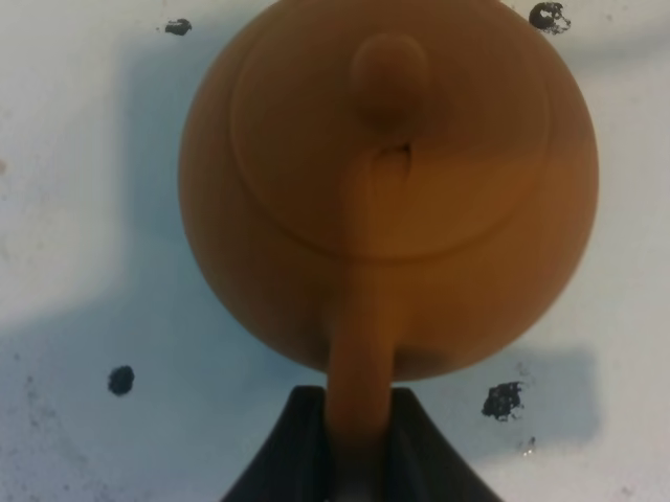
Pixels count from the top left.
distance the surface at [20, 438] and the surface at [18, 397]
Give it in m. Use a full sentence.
A string stretched from the surface at [20, 438] to the surface at [18, 397] would measure 0.011 metres.
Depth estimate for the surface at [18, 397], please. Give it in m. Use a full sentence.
The photo places the surface at [18, 397] at a depth of 0.178 metres.
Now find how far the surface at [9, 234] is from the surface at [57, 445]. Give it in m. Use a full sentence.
The Euclidean distance from the surface at [57, 445] to the surface at [9, 234] measures 0.061 metres.
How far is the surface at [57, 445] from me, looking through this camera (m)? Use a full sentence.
The distance from the camera to the surface at [57, 445] is 0.176 metres.
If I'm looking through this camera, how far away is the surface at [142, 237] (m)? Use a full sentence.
As far as I can tell, the surface at [142, 237] is 0.182 metres from the camera.
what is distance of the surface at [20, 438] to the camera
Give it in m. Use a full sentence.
As far as I can tell, the surface at [20, 438] is 0.177 metres from the camera.
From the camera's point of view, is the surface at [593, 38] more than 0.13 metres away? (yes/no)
Yes.
